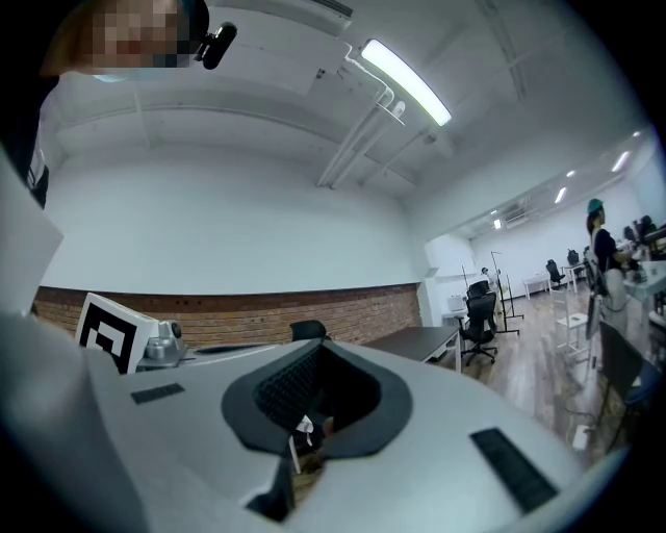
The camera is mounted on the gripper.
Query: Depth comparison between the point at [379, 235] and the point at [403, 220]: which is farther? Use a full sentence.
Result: Out of the point at [379, 235] and the point at [403, 220], the one further from the camera is the point at [403, 220].
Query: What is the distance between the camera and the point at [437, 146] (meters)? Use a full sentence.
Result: Seen from the camera, the point at [437, 146] lies at a depth of 1.74 meters.
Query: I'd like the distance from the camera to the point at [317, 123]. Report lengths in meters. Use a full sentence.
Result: In camera coordinates, the point at [317, 123] has a depth of 1.41 meters.
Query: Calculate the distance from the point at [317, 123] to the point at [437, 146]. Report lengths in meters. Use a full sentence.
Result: The actual distance between the point at [317, 123] and the point at [437, 146] is close to 1.86 meters.
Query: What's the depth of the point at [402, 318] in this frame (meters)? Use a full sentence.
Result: From the viewpoint of this photo, the point at [402, 318] is 2.15 meters away.
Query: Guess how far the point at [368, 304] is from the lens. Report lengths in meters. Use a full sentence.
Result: The estimated depth of the point at [368, 304] from the camera is 1.90 meters.
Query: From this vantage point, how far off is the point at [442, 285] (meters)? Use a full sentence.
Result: Measured from the camera, the point at [442, 285] is 2.70 meters away.
